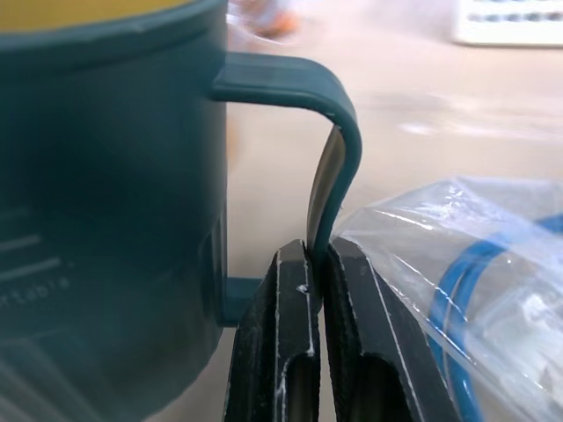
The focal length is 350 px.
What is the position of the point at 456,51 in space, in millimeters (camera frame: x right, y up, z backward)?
(153, 136, -294)

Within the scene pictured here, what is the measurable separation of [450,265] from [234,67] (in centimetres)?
11.1

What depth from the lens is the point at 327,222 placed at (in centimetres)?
7.7

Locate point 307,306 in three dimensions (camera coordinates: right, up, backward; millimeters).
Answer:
(6, -18, -65)

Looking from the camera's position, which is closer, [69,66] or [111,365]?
[69,66]

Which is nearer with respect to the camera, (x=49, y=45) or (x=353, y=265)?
(x=49, y=45)

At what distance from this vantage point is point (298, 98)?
62 millimetres

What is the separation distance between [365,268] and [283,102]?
0.038m

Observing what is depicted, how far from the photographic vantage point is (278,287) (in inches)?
2.71

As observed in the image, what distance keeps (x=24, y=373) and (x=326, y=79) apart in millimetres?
86

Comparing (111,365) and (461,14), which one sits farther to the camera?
(461,14)

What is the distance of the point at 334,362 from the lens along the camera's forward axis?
69 millimetres

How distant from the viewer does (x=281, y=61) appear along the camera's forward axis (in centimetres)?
7.0

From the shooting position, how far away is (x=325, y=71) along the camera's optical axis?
7.0 cm

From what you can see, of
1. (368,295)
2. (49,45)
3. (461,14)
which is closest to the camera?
(49,45)

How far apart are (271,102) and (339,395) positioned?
0.057 m

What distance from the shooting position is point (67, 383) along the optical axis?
75 millimetres

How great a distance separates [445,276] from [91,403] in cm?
11.9

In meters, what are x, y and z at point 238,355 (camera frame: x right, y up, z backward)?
(-0.007, -0.025, -0.060)

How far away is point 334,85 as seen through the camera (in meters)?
0.067

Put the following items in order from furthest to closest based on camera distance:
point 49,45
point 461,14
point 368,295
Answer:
point 461,14 → point 368,295 → point 49,45

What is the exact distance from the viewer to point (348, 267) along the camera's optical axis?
0.073 meters

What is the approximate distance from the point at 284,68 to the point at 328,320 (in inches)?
2.07
